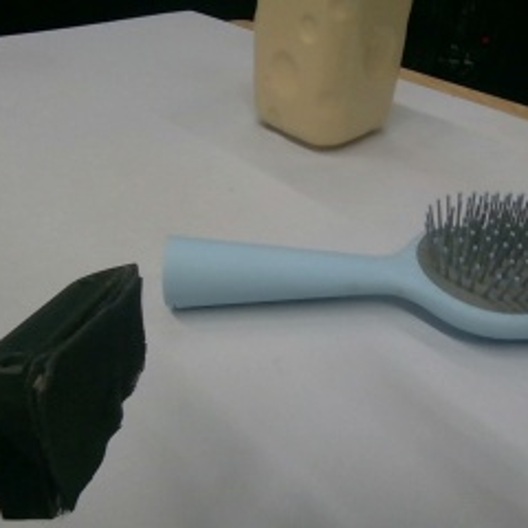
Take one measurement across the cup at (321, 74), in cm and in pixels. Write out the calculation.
True span ≈ 9.8 cm
Endpoints: (256, 74), (397, 74)
Span in the image = 397 - 256 = 141 px
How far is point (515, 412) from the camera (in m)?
0.176
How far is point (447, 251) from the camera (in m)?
0.206
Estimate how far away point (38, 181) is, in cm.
28.0
